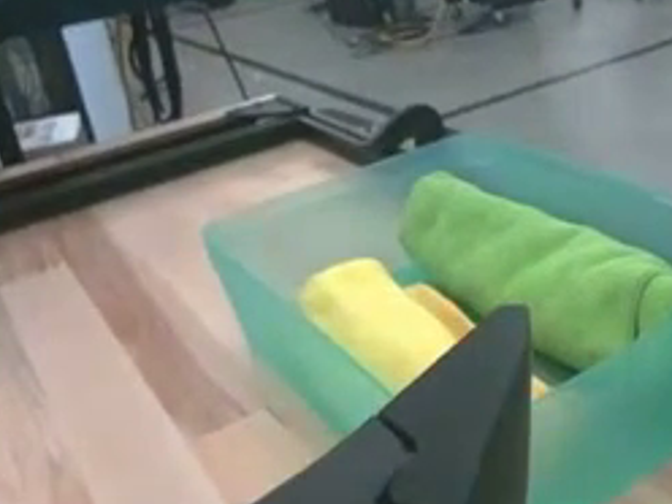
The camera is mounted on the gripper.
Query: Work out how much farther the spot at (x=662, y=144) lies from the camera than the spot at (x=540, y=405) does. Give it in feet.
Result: 8 ft
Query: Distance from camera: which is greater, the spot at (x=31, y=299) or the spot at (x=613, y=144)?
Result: the spot at (x=613, y=144)
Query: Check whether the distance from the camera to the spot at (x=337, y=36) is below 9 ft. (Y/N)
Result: N
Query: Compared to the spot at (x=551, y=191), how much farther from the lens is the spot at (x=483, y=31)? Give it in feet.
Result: 13 ft
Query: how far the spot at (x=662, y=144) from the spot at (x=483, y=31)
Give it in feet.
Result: 6 ft
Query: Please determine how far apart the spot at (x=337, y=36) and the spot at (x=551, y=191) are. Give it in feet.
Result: 14 ft
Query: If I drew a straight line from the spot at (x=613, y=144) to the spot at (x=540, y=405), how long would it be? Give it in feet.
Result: 9 ft
